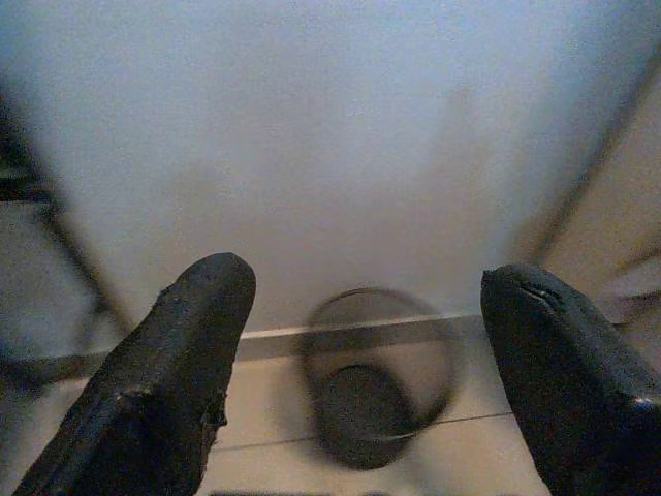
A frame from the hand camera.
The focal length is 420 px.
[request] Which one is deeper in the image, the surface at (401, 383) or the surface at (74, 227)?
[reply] surface at (401, 383)
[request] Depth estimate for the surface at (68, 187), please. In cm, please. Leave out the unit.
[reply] 52
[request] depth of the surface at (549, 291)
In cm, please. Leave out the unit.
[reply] 8
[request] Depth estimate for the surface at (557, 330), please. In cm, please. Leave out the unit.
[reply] 7
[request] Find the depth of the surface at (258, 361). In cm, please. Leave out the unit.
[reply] 91
